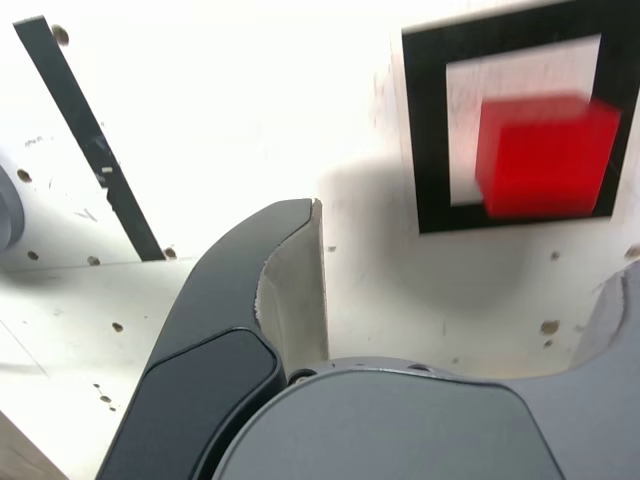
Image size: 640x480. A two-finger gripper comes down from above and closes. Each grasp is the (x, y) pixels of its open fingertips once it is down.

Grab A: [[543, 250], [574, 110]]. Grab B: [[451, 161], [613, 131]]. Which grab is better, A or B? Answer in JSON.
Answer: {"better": "B", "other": "finger_hits_object"}

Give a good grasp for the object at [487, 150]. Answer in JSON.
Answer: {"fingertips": [[526, 44], [532, 228]]}

